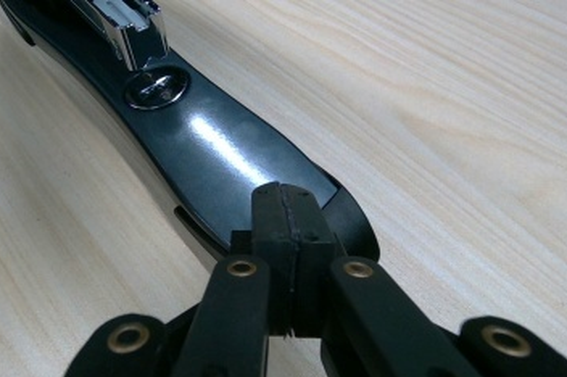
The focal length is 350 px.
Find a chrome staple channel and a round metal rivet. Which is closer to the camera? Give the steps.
Chrome staple channel: at (124, 28), depth ~ 12.1 cm
Round metal rivet: at (158, 87), depth ~ 14.3 cm
Compare the depths: 12.1 < 14.3
Closer: chrome staple channel
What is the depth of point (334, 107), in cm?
16.2
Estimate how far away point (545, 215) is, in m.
0.135
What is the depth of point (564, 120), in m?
0.159
